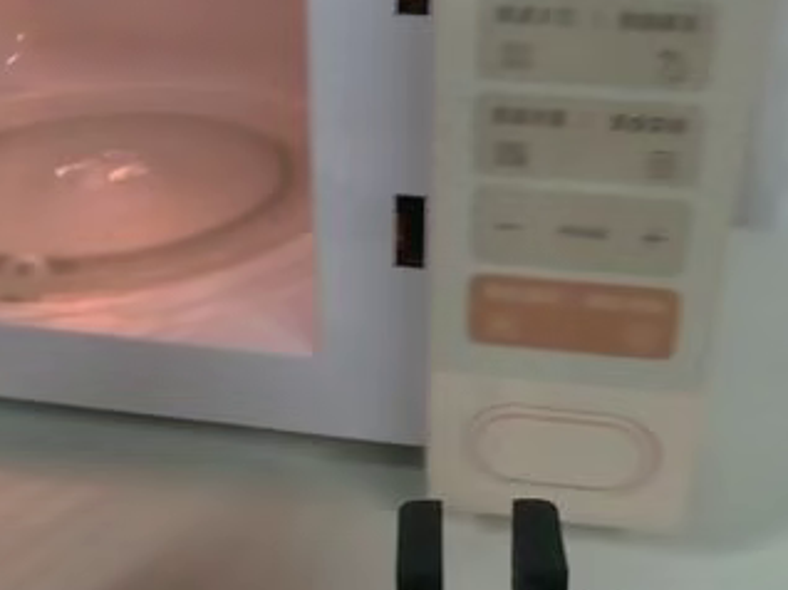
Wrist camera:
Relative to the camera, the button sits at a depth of 286 mm.
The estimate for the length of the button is 55 mm.
